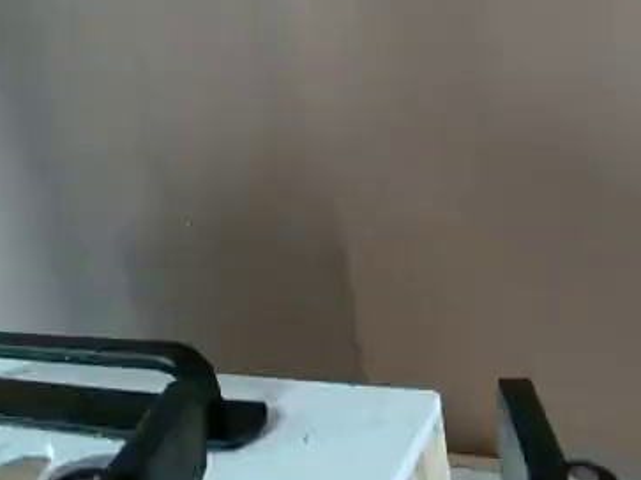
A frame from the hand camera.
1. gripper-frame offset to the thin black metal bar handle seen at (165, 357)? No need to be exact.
It's 0.08 m to the left, 0.04 m down and 0.12 m forward in the gripper's frame.
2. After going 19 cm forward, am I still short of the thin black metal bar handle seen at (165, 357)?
no
